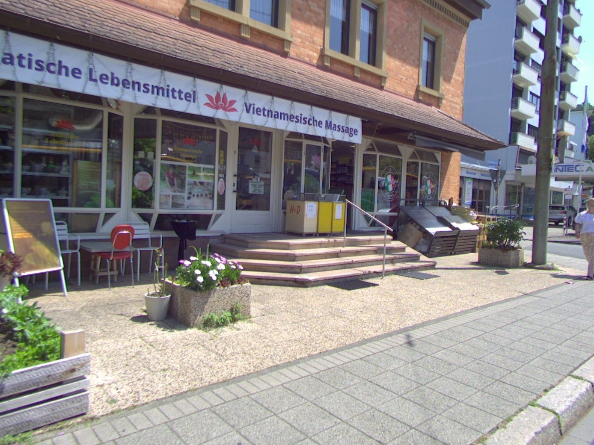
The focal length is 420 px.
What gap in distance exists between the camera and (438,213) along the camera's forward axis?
12.0 meters

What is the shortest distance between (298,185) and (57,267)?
5.30 metres

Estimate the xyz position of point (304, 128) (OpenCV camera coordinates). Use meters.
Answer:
(0.13, -1.59, 7.42)

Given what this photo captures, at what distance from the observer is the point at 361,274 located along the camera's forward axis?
747 centimetres

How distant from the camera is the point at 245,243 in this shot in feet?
24.9

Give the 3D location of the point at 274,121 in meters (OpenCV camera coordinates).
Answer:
(-0.37, -1.59, 6.92)

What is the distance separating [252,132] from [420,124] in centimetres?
387

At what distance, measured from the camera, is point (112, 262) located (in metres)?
6.62

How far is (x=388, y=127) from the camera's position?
10927 millimetres

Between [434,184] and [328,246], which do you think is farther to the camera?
[434,184]

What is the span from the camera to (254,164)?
9.78 meters

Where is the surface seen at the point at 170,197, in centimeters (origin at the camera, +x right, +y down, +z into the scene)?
(-216, -42, 715)

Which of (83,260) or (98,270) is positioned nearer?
(98,270)

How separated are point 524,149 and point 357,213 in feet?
95.8

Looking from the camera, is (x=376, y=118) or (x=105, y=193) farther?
(x=376, y=118)

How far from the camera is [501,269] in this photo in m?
9.25

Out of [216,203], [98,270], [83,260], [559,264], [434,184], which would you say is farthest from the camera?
[434,184]

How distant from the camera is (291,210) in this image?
8.74 meters

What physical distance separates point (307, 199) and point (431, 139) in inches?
161

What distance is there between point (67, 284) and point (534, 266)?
941 centimetres

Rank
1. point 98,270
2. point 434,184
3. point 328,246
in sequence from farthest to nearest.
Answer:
point 434,184
point 328,246
point 98,270

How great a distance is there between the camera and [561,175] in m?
37.6

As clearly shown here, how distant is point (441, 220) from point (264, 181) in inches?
218
